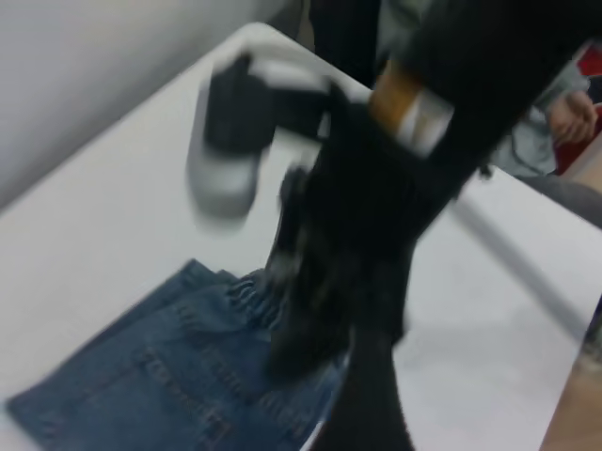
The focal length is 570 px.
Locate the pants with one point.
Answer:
(168, 375)

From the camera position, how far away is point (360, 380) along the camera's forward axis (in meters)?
0.101

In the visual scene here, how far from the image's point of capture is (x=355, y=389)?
9.8 centimetres

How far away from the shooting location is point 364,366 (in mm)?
105

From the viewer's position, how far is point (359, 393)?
0.097 m

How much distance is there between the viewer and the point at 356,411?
0.092 m

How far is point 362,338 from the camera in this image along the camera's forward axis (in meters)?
0.116
